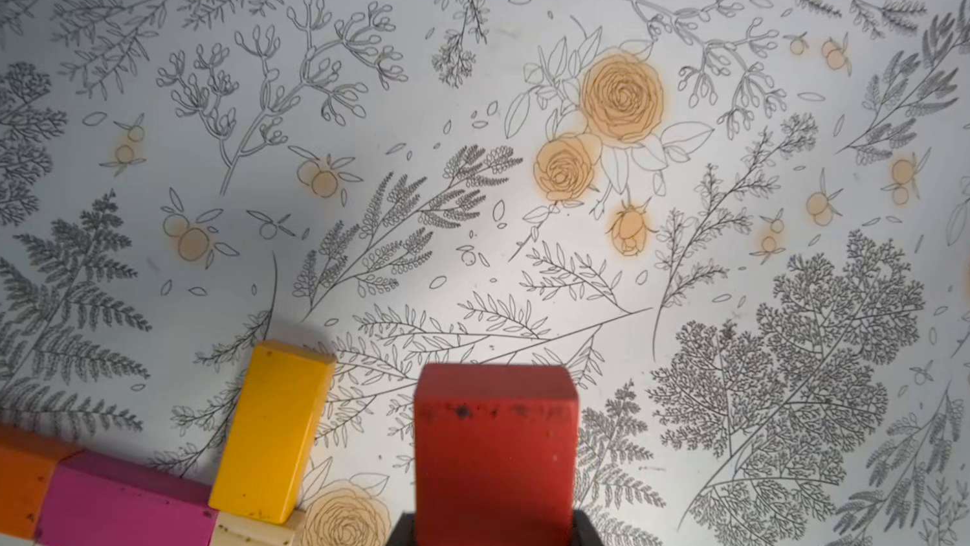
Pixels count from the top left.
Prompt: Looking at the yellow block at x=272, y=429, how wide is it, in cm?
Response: 3.1

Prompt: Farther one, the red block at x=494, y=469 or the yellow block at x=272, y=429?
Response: yellow block

